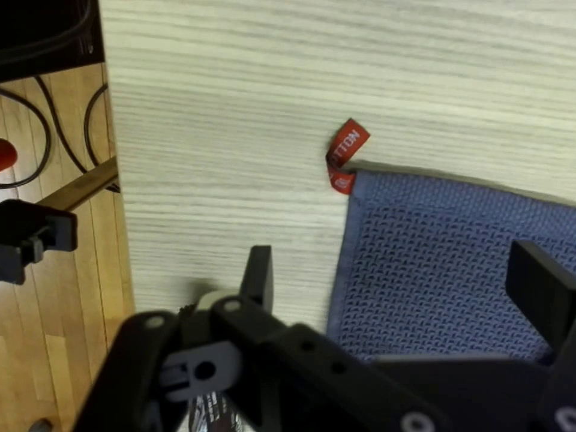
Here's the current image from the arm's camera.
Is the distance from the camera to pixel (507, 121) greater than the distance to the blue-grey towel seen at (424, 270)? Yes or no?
No
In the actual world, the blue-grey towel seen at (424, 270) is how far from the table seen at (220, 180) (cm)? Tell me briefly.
About 11.8 cm.
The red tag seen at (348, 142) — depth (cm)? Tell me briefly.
Roughly 21.0 cm from the viewpoint.
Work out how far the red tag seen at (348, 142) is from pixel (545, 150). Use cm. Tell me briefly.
Best guess: 9.4 cm.
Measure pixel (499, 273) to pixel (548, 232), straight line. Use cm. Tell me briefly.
About 3.2 cm, straight-line.
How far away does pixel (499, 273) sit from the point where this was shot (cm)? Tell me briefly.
Around 22.9 cm.
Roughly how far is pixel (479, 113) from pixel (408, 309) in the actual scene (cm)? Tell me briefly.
Best guess: 11.2 cm.
